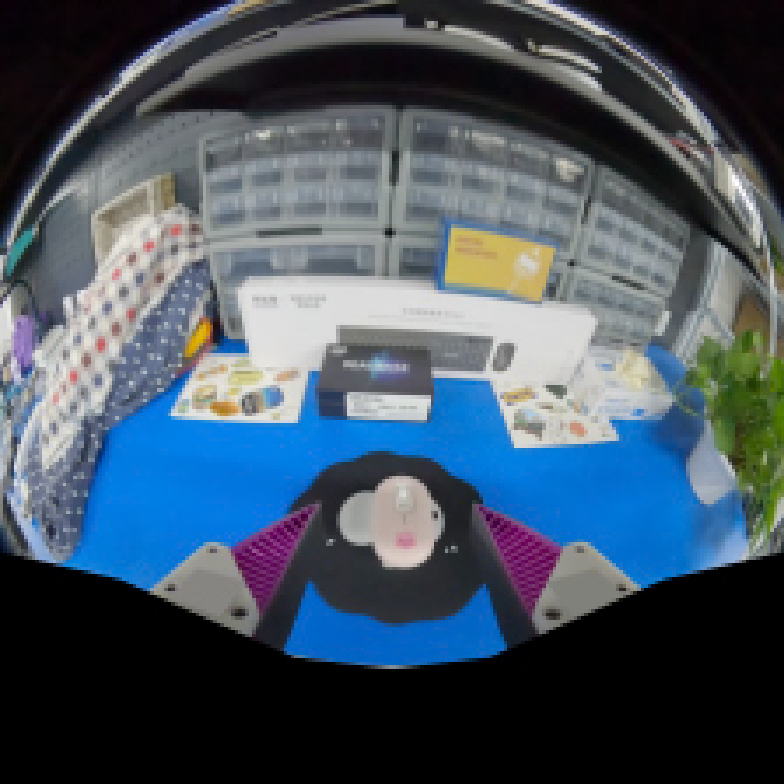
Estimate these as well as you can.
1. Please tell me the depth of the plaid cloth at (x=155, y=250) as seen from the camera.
around 13.3in
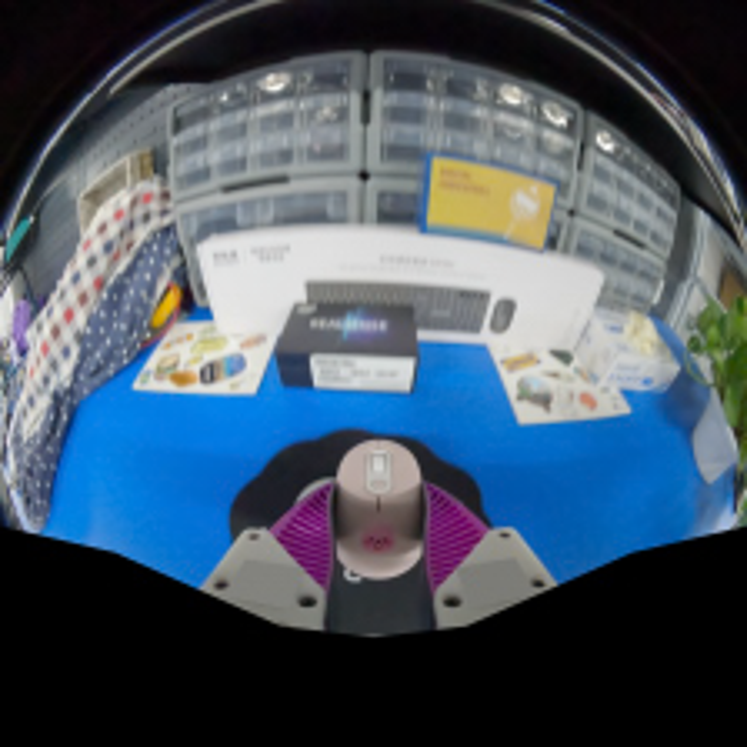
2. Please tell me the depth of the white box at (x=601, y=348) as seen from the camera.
around 12.3in
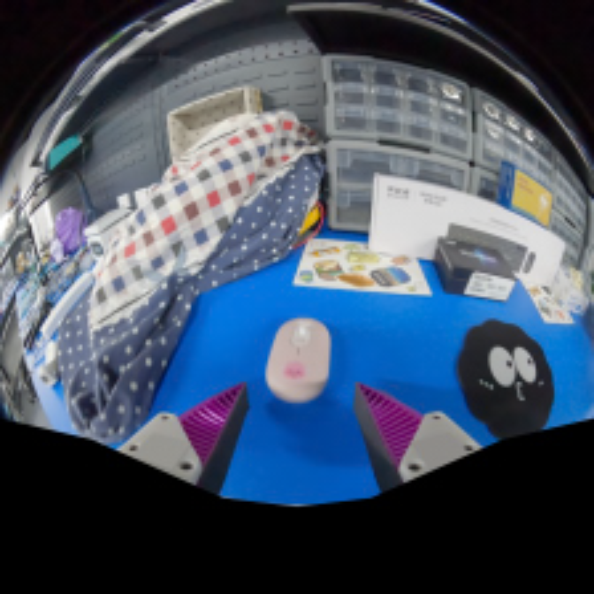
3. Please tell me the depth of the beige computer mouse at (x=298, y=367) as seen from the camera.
around 8.0in
